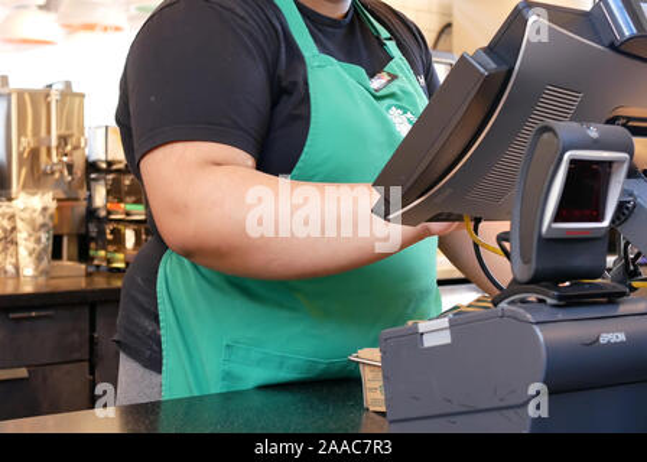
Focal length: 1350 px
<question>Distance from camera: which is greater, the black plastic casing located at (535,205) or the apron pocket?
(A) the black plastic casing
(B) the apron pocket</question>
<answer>B</answer>
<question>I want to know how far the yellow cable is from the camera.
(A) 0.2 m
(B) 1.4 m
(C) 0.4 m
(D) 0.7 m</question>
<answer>B</answer>
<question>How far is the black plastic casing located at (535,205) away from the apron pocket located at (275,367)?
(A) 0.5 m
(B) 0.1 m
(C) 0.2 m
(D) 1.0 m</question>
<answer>A</answer>
